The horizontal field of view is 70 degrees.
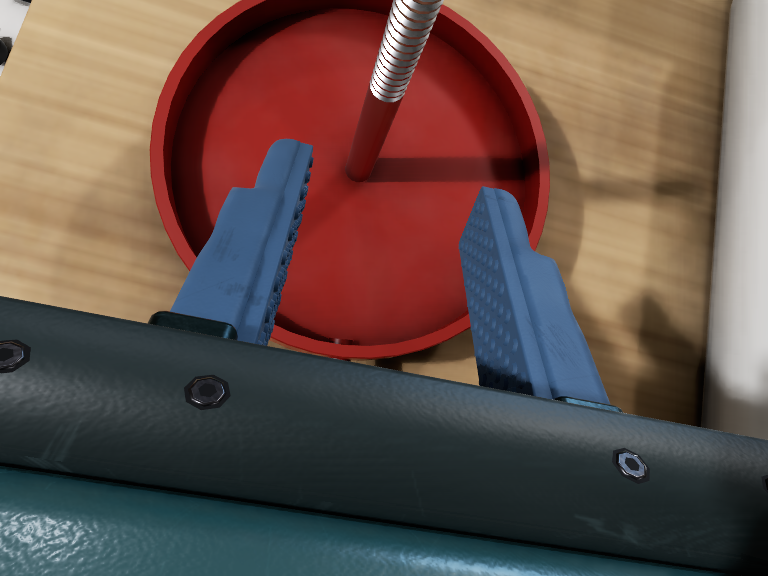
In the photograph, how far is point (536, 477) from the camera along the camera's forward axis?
61 mm

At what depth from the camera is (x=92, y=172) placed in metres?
0.300

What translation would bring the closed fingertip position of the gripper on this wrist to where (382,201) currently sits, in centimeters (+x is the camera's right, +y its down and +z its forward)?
(-0.3, -2.1, 13.8)

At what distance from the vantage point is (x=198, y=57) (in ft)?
0.883

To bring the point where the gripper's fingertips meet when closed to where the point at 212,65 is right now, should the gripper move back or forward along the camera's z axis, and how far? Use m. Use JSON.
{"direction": "forward", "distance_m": 0.134}

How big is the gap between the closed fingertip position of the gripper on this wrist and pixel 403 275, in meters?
0.135

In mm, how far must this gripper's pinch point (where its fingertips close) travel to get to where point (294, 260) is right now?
133

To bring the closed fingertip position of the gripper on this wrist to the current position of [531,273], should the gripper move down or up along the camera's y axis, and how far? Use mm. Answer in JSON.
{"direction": "down", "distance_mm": 22}

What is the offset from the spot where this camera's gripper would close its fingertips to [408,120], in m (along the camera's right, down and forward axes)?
(0.012, -0.067, 0.149)

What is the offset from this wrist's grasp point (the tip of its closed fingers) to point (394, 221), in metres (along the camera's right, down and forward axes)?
(0.004, -0.010, 0.137)

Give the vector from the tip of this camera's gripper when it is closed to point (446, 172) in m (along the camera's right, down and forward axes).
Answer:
(0.032, -0.038, 0.147)

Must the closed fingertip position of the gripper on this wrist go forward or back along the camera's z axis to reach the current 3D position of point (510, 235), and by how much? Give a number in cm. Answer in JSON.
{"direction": "back", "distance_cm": 2.1}

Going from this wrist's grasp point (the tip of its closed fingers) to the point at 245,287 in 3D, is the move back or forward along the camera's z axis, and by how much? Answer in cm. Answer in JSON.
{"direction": "back", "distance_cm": 5.9}

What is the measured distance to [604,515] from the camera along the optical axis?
0.196 ft

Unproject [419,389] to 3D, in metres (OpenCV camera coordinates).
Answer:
(0.004, 0.012, 0.067)

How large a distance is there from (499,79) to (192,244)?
0.611ft

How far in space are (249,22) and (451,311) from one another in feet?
0.601

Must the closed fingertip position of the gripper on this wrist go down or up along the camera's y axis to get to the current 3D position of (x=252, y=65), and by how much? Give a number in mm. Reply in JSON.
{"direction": "up", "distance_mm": 92}

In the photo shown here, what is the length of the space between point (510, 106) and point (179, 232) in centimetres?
18.9

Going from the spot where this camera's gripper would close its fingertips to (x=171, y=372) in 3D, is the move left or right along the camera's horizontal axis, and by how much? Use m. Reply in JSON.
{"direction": "left", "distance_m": 0.025}
